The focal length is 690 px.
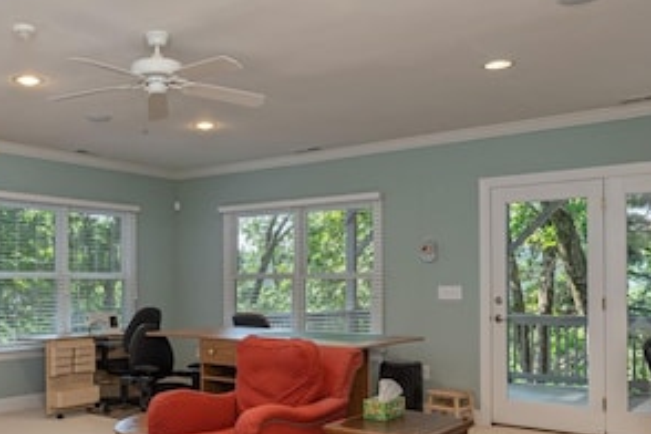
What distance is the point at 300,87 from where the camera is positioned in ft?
15.5

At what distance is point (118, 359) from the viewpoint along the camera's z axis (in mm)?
6262

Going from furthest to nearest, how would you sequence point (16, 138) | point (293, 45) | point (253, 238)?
1. point (253, 238)
2. point (16, 138)
3. point (293, 45)

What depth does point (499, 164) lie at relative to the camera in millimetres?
6178

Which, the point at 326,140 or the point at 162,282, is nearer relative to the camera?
the point at 326,140

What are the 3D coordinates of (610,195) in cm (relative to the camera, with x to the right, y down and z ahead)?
(206, -12, 576)

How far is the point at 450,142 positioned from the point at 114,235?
3483 mm

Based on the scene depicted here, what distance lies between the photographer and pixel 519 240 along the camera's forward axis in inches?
240

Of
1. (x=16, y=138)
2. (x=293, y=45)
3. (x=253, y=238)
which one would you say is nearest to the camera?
(x=293, y=45)

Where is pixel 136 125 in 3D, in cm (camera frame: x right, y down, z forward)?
(-156, -75, 557)

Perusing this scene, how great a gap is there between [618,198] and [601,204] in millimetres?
122

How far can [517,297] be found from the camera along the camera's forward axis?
605 centimetres

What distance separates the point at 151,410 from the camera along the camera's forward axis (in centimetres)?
326

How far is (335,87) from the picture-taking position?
15.7 feet

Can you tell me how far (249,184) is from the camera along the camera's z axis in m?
7.48

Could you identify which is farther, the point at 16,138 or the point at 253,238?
the point at 253,238

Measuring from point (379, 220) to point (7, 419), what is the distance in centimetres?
382

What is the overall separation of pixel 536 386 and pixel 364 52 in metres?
3.27

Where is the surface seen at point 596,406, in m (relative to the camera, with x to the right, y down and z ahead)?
(2.03, 1.48, 5.70)

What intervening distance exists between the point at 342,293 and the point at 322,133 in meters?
1.63

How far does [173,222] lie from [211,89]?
4557mm

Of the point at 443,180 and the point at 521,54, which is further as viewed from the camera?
the point at 443,180

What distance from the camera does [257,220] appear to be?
7484 millimetres
